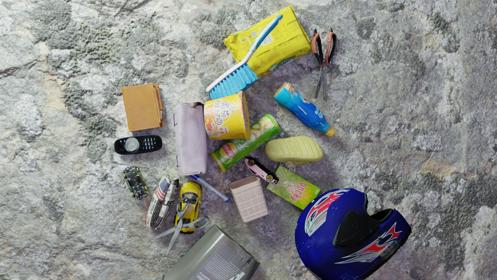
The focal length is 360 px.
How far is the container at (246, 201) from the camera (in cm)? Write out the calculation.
Edges: (242, 178), (257, 219)
Real span across the view ≈ 12.8 cm
Span in pixels = √((257 − 242)² + (219 − 178)²) = 44 px
Depth = focal length × real span / span in pixels = 360 × 12.8 / 44 = 104.7 cm
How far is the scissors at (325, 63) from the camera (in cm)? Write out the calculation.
Edges: (329, 32), (317, 97)
Real span across the view ≈ 20.6 cm
Span in pixels = √((329 − 317)² + (97 − 32)²) = 66 px
Depth = focal length × real span / span in pixels = 360 × 20.6 / 66 = 112.4 cm
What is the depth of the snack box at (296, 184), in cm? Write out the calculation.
Edges: (274, 171), (316, 196)
Real span across the view ≈ 15.3 cm
Span in pixels = √((316 − 274)² + (196 − 171)²) = 49 px
Depth = focal length × real span / span in pixels = 360 × 15.3 / 49 = 112.4 cm
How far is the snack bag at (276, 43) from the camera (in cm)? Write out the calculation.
Edges: (235, 61), (302, 26)
Real span across the view ≈ 22.7 cm
Span in pixels = √((302 − 235)² + (61 − 26)²) = 76 px
Depth = focal length × real span / span in pixels = 360 × 22.7 / 76 = 107.5 cm
